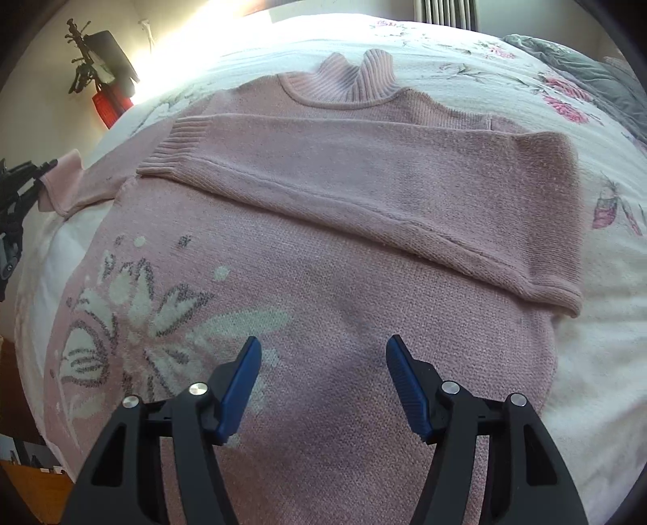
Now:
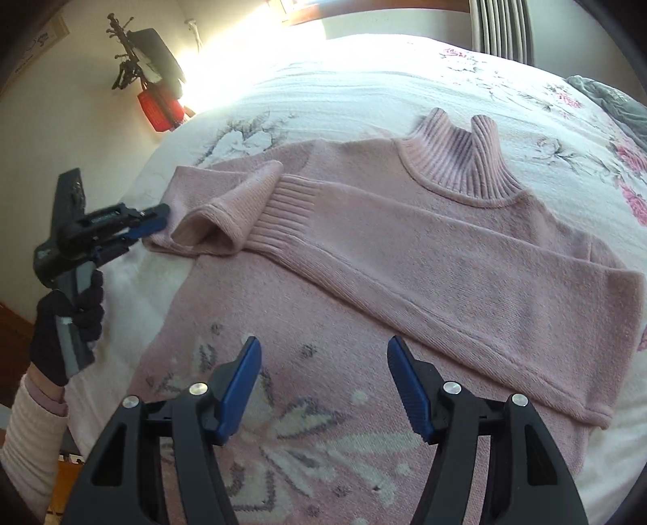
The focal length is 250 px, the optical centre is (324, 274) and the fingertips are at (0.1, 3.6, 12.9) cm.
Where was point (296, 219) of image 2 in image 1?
[188, 144]
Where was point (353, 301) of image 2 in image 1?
[224, 192]
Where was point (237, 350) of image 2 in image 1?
[130, 253]
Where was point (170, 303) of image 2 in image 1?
[93, 236]
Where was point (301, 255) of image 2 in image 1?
[188, 166]
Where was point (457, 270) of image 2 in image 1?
[326, 153]
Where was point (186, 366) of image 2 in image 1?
[94, 278]
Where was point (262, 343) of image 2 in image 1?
[150, 242]
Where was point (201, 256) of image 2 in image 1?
[118, 192]
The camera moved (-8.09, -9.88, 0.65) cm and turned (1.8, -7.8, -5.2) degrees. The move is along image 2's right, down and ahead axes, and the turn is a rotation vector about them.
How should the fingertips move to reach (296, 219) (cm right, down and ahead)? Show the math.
Same point in image 1: (188, 144)
Lens distortion: too large to triangulate
Depth: about 24.5 cm
Right of the camera: about -2.8 cm
Down from the camera: about -5.6 cm
Offset = (right, down, depth) - fingertips = (-2.8, -5.6, 24.5) - (0.1, 3.6, 12.9) = (-2.9, -9.2, 11.6) cm
If I closed now, would that point be between the fingertips? no
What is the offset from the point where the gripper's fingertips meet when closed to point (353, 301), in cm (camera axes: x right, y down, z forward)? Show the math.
Same point in image 1: (224, 192)
Lens distortion: too large to triangulate
Depth: about 21.5 cm
Right of the camera = (x - centre x) * depth / focal length = (353 - 324) * 21.5 / 250 = 2.5 cm
Down from the camera = (y - centre y) * depth / focal length = (301 - 274) * 21.5 / 250 = 2.3 cm
Offset = (right, down, depth) - fingertips = (2.5, 2.3, 21.5) - (0.1, 3.6, 12.9) = (2.4, -1.3, 8.6) cm
If I closed now, would that point be between the fingertips? no
